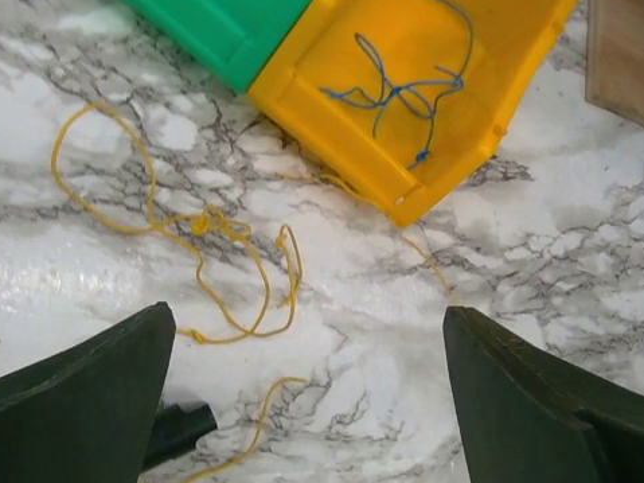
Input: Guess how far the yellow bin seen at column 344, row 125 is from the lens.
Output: 28.9 centimetres
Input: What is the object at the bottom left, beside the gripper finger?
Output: It is a black object with a rounded, cylinder-like end, only partly in view.
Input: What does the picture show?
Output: A gripper's two dark fingers are over a marbled surface with loose yellow strings, a green bin and a yellow bin with a blue string inside.
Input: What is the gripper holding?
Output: Nothing that can be seen
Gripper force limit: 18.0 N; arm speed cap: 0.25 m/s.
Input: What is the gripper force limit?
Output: The gripper force limit is 18.0 N.
